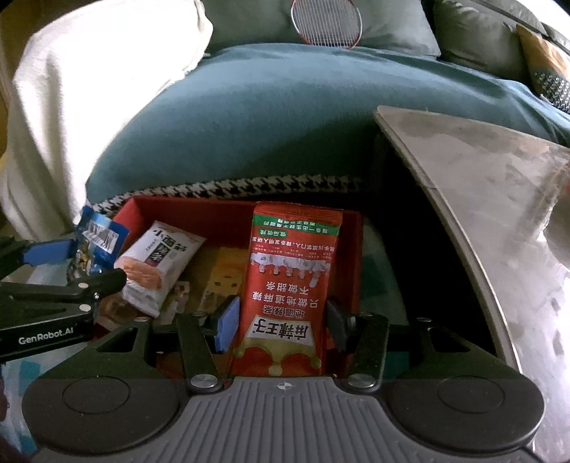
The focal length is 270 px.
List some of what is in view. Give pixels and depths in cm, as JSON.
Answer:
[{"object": "grey tabletop", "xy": [495, 214], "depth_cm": 13.4}, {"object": "red box", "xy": [185, 210], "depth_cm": 28.7}, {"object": "red packet", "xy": [290, 303], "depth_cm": 13.3}, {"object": "houndstooth hem", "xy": [228, 187], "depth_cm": 28.8}, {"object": "white packet", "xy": [159, 265], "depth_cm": 24.1}]

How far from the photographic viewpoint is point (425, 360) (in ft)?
0.20

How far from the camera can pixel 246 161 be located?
0.906 ft

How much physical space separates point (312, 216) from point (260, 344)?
2.90 inches

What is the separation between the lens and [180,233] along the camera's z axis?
0.30 meters

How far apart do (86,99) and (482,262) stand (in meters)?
0.41

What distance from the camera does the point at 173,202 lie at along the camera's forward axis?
0.28m

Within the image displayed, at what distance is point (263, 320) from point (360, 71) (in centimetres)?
37.8

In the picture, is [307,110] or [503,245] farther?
[307,110]

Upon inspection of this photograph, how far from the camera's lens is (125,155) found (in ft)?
0.88

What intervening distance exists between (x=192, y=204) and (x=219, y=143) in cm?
7.3

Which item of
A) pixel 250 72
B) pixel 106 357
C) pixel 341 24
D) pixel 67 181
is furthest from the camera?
pixel 341 24

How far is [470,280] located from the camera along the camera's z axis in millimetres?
113

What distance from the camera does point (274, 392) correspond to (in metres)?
0.05

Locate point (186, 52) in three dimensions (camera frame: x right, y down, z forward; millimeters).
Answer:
(-213, -408, 435)

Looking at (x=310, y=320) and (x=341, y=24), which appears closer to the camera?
(x=310, y=320)

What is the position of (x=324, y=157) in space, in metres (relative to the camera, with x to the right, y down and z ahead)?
(0.044, -0.092, 0.280)

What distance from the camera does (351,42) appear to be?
1.817 ft
